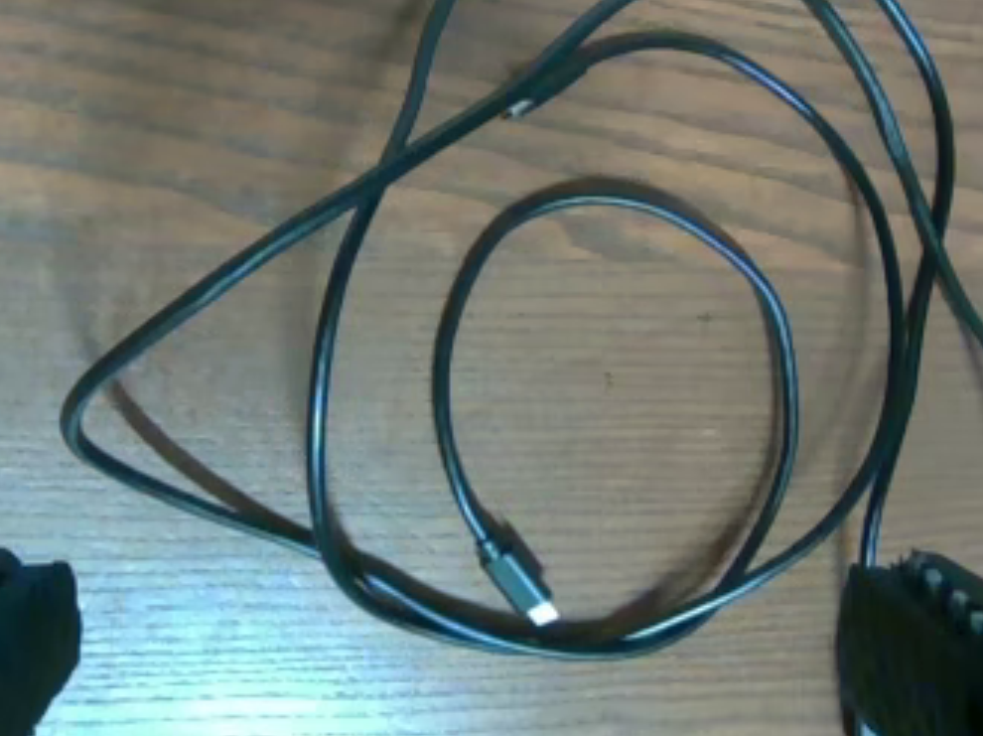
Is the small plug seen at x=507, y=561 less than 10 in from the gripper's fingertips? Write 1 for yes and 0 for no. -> 1
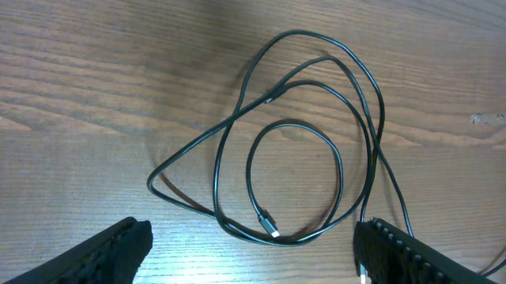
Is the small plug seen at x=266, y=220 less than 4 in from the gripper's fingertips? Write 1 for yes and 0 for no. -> 0
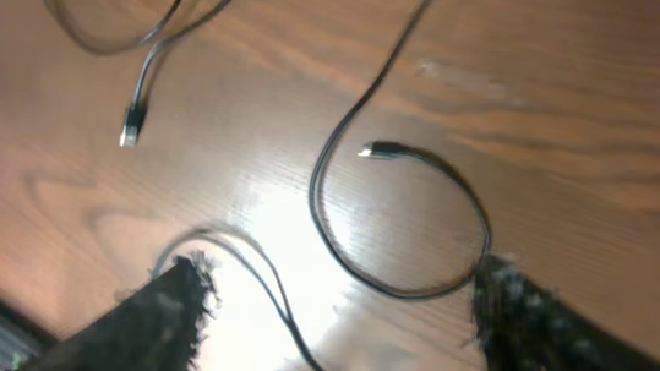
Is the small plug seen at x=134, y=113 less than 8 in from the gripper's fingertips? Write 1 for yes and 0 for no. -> 0
